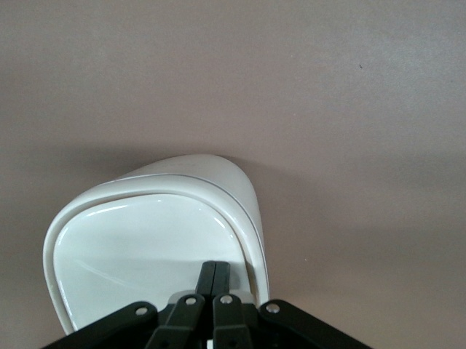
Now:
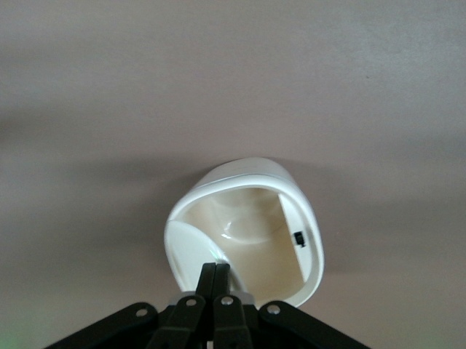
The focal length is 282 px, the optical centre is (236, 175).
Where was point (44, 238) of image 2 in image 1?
out of view
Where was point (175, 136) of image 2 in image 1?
[111, 117]
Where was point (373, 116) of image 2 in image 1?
[363, 118]
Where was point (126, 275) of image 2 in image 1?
[43, 284]
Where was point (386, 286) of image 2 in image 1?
[357, 328]
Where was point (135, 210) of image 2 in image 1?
[57, 205]
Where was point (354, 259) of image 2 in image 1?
[322, 292]
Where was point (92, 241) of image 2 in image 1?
[2, 238]
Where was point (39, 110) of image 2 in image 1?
out of view
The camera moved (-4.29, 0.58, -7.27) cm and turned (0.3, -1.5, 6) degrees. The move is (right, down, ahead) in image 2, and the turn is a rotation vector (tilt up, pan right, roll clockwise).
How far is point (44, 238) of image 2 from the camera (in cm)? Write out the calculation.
Match in image 1: out of view, so can't triangulate
Depth ≈ 39.6 cm
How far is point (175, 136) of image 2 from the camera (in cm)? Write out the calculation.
Match in image 1: (111, 117)
Lens distortion: small
With the camera's turn undone = (111, 117) rotated by (-0.3, 1.5, -6) degrees = (115, 132)
Shift in x = 115 - 175 = -60 px
Pixels from centre = 115 - 236 = -121 px
Depth = (focal length × move right - pixels from centre × move ahead) / shift = (282 × (-4.29) - (-121) × (-7.27)) / (-60) = (-1209.78 - 879.67) / (-60) = -2089.45 / (-60) = 34.8 cm
